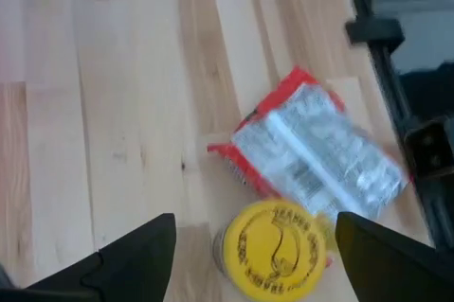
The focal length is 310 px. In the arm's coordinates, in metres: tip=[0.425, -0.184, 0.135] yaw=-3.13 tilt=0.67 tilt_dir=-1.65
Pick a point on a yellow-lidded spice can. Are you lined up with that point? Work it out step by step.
Yellow-lidded spice can: at (276, 251)
Where the gripper would land, going straight down: (250, 237)
Offset right in the image ≈ 0.012 m
Offset up in the image ≈ -0.006 m
Image right, in the arm's axes = (cos(yaw), sin(yaw)) = (cos(-3.13), sin(-3.13)) = (-1.000, -0.012)
Image up, in the arm's axes = (-sin(yaw), cos(yaw)) = (0.012, -1.000)
Move = offset right × image right + offset up × image up = 0.012 × (-1.000, -0.012) + (-0.006) × (0.012, -1.000) = (-0.012, 0.006) m
Goal = tip + move = (0.425, -0.184) + (-0.012, 0.006) = (0.413, -0.178) m
Length of the move = √((-0.012)² + 0.006²) = 0.013 m
Lined up (within 0.02 m)? 0.013 < 0.02, so yes
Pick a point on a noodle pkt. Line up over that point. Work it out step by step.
Noodle pkt: at (318, 162)
Where the gripper would land, going straight down: (250, 237)
Offset right in the image ≈ 0.062 m
Offset up in the image ≈ 0.064 m
Image right, in the arm's axes = (cos(yaw), sin(yaw)) = (cos(-3.13), sin(-3.13)) = (-1.000, -0.012)
Image up, in the arm's axes = (-sin(yaw), cos(yaw)) = (0.012, -1.000)
Move = offset right × image right + offset up × image up = 0.062 × (-1.000, -0.012) + 0.064 × (0.012, -1.000) = (-0.061, -0.065) m
Goal = tip + move = (0.425, -0.184) + (-0.061, -0.065) = (0.364, -0.249) m
Length of the move = √((-0.061)² + (-0.065)²) = 0.089 m
Lined up already (within 0.02 m)? 0.089 ≥ 0.02, so no
